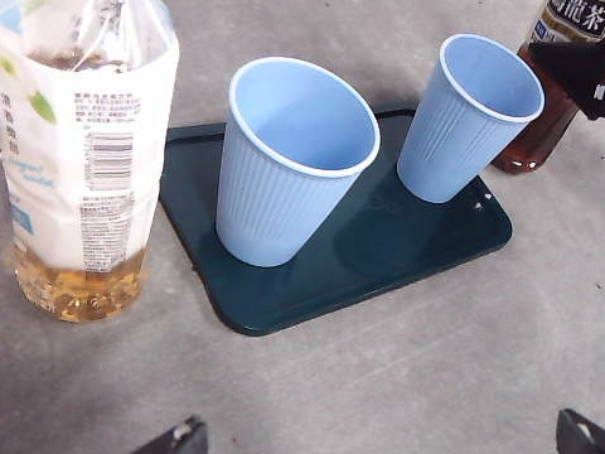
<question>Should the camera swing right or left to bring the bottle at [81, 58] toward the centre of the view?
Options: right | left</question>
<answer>left</answer>
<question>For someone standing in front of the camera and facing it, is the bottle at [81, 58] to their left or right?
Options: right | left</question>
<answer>right</answer>
